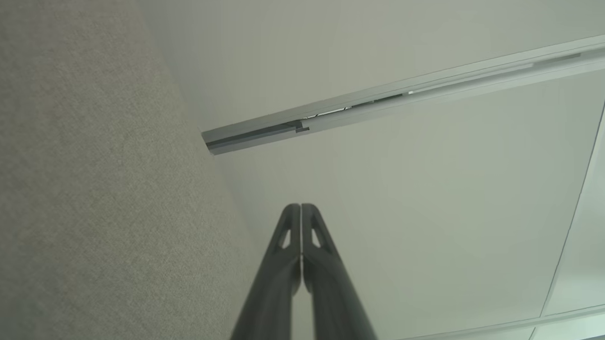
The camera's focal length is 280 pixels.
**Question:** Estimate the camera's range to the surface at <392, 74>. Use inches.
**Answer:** The camera is 24.7 inches from the surface at <392, 74>.

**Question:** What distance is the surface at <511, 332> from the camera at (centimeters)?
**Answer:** Somewhere near 112.9 centimeters.

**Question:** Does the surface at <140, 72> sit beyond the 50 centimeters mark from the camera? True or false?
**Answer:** false

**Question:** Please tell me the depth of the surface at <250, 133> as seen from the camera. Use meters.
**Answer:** 0.705 meters.

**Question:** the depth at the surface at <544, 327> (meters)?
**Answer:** 1.128 meters, roughly.

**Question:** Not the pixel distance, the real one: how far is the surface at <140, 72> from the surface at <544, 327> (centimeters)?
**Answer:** About 170.3 centimeters apart.

